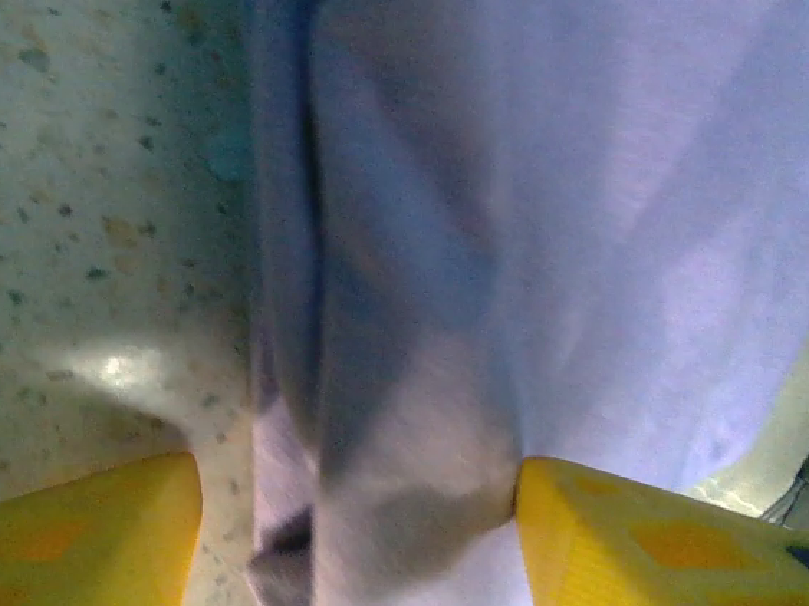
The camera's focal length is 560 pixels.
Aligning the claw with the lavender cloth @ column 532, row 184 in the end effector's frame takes 0.030 meters to the right and 0.043 meters up.
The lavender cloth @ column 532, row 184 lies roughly 0.060 meters from the fingertips.
